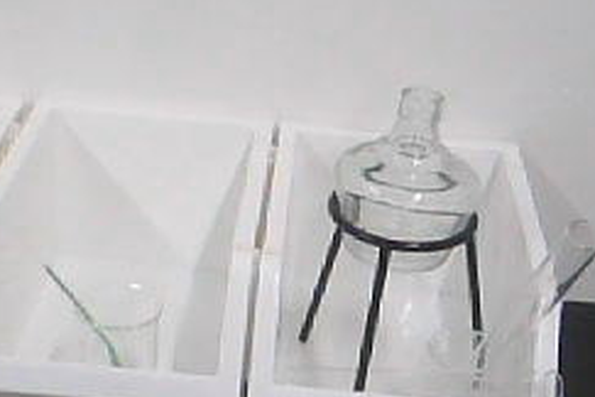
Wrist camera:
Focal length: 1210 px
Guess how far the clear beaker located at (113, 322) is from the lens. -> Around 64.4 centimeters.
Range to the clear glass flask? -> The depth is 62.0 centimeters.
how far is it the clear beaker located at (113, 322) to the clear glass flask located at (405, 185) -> Estimated: 17.1 centimeters.
